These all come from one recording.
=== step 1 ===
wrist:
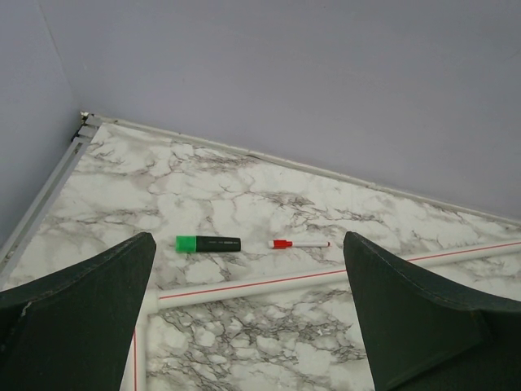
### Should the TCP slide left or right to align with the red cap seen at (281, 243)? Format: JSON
{"value": "right"}

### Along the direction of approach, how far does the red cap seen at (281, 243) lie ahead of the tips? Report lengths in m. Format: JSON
{"value_m": 0.209}

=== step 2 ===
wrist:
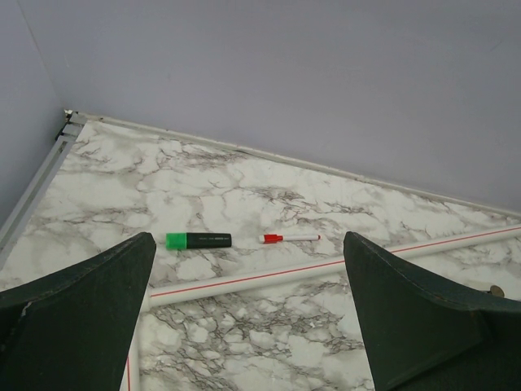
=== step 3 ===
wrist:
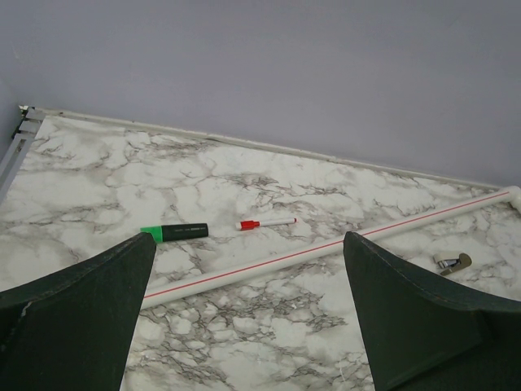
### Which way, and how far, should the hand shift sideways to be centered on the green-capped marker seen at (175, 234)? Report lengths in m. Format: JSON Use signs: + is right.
{"right_m": -0.132}

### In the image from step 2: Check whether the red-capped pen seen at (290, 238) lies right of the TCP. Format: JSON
{"value": true}

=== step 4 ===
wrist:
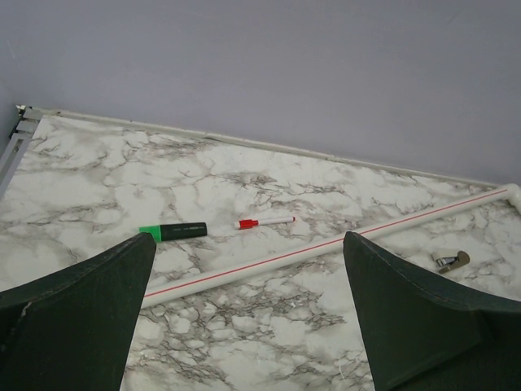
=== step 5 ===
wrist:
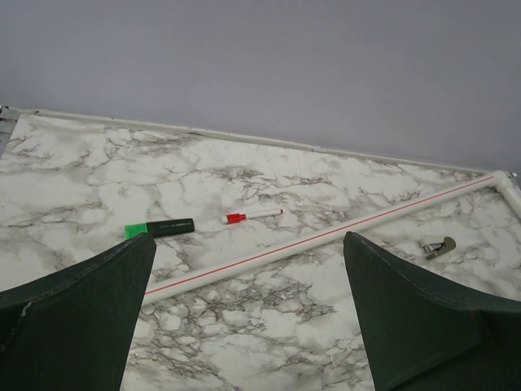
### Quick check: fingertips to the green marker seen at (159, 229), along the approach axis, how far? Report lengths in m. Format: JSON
{"value_m": 0.202}

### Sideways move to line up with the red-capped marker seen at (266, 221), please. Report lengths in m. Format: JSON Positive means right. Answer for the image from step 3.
{"right_m": 0.013}

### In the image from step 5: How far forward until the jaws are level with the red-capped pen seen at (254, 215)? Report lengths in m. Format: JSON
{"value_m": 0.257}

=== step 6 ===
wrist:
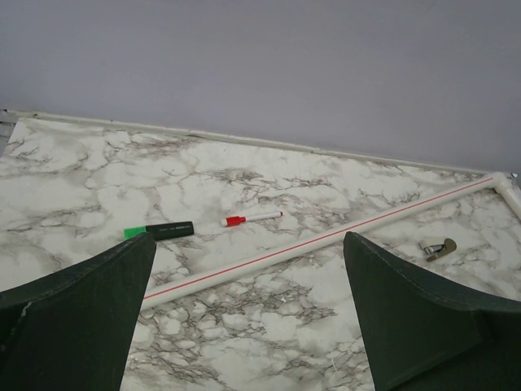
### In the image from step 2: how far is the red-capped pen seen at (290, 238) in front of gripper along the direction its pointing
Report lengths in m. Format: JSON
{"value_m": 0.225}

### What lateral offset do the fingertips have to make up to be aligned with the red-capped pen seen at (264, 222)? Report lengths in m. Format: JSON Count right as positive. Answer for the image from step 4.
{"right_m": 0.010}

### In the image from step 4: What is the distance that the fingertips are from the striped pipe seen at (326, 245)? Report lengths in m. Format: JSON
{"value_m": 0.419}

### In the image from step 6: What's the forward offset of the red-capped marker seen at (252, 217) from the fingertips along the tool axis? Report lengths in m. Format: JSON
{"value_m": 0.252}

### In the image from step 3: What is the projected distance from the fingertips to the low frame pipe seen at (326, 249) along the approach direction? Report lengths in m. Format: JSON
{"value_m": 0.204}

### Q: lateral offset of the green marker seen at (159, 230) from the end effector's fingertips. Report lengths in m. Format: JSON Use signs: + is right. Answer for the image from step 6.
{"right_m": -0.154}

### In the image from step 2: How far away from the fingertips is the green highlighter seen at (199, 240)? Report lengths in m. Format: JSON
{"value_m": 0.376}

